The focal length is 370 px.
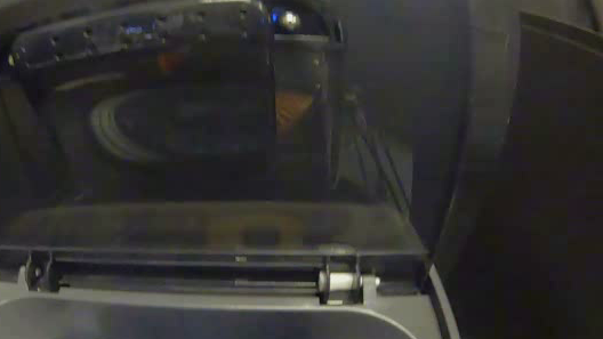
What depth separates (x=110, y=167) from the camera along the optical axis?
0.657ft

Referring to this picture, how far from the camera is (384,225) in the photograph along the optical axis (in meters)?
0.24

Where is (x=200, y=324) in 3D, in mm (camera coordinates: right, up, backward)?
(-62, -116, -217)

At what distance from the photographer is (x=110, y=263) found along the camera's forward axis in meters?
0.23

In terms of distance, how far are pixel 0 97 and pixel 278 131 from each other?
0.539 feet

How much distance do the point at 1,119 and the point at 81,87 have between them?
6.2cm

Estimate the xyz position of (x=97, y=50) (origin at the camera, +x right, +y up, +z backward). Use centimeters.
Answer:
(-9.6, 7.6, -16.4)

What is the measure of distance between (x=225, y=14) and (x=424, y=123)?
0.417ft

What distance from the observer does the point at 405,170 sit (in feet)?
0.74

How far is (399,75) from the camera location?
200 mm

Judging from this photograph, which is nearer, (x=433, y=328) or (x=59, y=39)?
(x=59, y=39)

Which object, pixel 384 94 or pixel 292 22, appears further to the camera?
pixel 384 94

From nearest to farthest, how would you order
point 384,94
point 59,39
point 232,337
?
point 59,39
point 384,94
point 232,337

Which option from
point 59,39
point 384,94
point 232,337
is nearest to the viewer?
point 59,39

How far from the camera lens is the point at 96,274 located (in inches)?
9.07

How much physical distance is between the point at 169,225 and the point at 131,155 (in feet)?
0.20

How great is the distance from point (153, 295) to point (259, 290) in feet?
0.24

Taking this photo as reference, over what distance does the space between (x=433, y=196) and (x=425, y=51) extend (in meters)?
0.10

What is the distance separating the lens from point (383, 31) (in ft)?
0.62

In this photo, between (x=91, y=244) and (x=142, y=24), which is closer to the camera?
(x=142, y=24)

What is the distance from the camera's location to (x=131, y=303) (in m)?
0.21

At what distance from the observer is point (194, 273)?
0.23 m

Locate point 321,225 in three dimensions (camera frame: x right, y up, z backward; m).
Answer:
(0.013, -0.039, -0.233)
